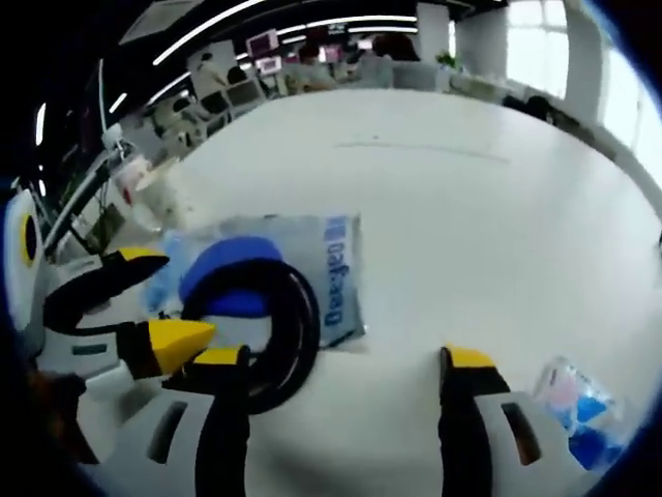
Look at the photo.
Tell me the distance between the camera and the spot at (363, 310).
14.3 cm
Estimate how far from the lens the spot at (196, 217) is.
24.2 cm
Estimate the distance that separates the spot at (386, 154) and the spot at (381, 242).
16.4 cm
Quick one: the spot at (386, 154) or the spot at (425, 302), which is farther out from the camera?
The spot at (386, 154)
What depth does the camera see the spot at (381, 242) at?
17.9 cm
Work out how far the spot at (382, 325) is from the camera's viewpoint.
13.5 cm
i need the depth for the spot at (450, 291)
14.3 cm
